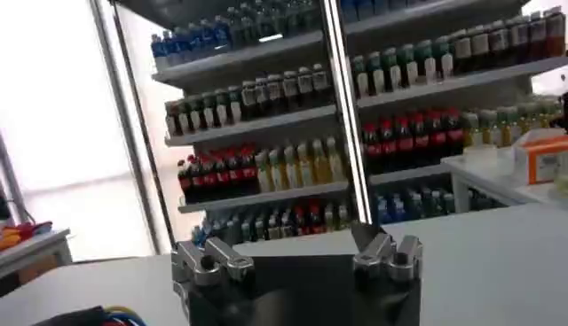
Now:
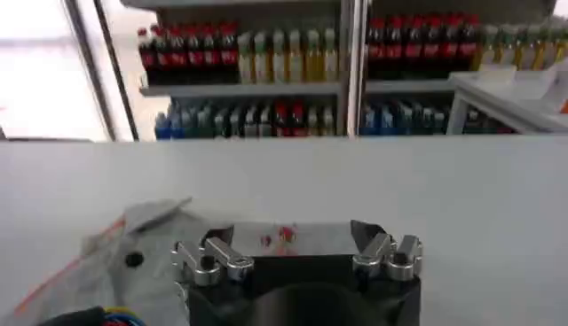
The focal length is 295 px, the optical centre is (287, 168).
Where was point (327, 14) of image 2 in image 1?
[330, 125]
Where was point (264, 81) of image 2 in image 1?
[281, 188]
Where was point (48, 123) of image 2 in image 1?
[106, 245]
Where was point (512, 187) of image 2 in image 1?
[452, 259]
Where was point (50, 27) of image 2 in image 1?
[113, 168]
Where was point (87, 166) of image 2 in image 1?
[127, 278]
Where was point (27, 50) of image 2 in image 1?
[96, 186]
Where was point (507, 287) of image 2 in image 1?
out of view
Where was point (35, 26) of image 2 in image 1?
[105, 168]
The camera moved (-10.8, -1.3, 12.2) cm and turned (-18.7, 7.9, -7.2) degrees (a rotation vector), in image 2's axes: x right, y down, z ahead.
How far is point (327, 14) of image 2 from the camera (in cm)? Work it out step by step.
Same point in image 1: (330, 125)
Lens distortion: small
With the camera's turn undone = (330, 125) rotated by (18.7, -7.9, 7.2) degrees = (303, 23)
Shift in x = 303 - 327 = -24 px
Pixels from centre = 303 - 287 = 16 px
Depth = (focal length * move right - pixels from centre * move ahead) / shift = (295 * (-10.8) - 16 * 12.2) / (-24) = (-3186 - 195.2) / (-24) = -3381.2 / (-24) = 140.9 cm
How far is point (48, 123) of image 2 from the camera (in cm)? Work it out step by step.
Same point in image 1: (106, 245)
Lens distortion: small
With the camera's turn undone = (106, 245) rotated by (18.7, -7.9, 7.2) degrees = (46, 122)
Shift in x = 46 - 48 = -2 px, too small to triangulate
Depth: about 216.0 cm
